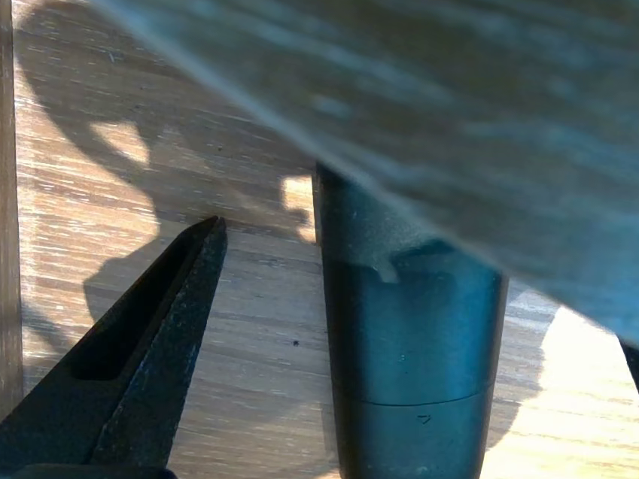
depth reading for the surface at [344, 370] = 13 cm
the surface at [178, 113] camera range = 12 cm
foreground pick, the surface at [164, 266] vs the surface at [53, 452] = The surface at [53, 452]
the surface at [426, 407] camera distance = 12 cm
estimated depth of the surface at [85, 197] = 13 cm
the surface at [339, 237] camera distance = 11 cm
